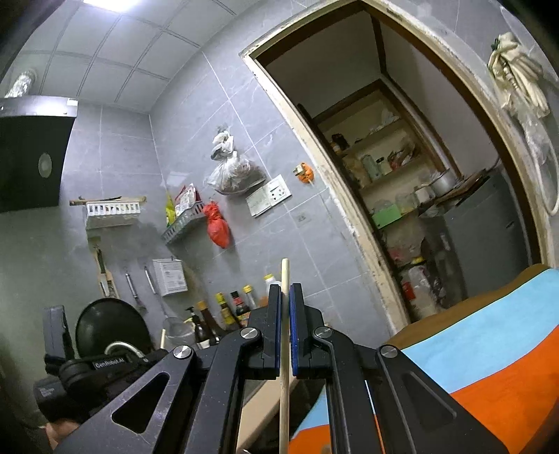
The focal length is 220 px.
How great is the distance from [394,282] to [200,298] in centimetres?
82.7

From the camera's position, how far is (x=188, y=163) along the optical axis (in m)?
0.95

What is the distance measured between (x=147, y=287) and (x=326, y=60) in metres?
1.91

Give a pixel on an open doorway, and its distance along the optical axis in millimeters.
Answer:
[402,175], 1696 millimeters

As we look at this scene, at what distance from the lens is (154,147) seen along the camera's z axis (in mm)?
1103

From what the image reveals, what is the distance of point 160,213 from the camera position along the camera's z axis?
970 mm

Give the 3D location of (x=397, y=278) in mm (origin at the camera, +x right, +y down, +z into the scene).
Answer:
(827, 305, 1358)

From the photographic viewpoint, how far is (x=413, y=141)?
1.58 metres

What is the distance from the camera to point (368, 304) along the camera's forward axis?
647 mm

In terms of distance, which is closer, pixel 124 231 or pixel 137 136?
pixel 124 231

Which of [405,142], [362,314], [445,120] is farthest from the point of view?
[405,142]

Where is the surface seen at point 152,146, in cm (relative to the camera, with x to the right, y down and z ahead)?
(-80.5, -55.3, 108.1)

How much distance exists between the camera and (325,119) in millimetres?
1817

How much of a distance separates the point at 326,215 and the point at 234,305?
55.0 centimetres

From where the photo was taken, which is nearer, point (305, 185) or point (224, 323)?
point (305, 185)

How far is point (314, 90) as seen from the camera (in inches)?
63.53

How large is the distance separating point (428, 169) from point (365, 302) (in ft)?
5.38

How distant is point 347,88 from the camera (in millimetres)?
1640
